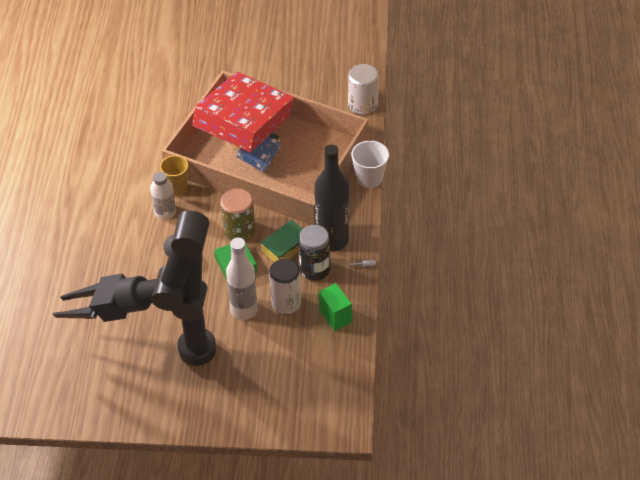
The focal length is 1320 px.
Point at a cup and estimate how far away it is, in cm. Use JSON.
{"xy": [369, 163], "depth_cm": 314.5}
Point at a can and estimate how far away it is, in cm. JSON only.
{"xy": [238, 214], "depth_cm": 294.4}
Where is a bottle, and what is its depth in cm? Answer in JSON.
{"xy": [241, 282], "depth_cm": 278.1}
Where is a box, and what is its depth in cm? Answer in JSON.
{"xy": [243, 111], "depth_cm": 308.3}
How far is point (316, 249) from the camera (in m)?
2.863
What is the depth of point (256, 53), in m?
3.421
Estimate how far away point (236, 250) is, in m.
2.721
